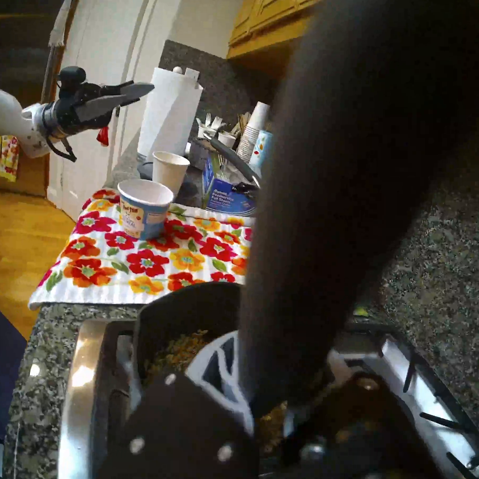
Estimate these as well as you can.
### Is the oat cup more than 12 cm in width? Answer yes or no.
No

